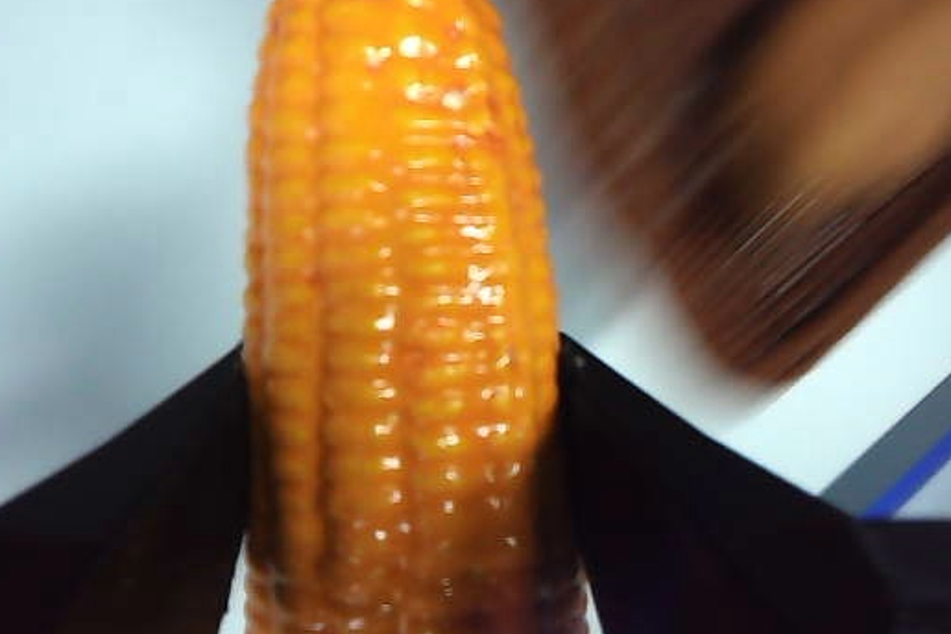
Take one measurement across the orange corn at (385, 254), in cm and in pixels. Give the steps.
Real span ≈ 4.1 cm
Endpoints: (246, 254), (547, 254)
Apparent span = 547 − 246 = 301 px
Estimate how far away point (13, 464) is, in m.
0.28
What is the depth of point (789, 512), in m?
0.08
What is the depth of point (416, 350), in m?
0.10
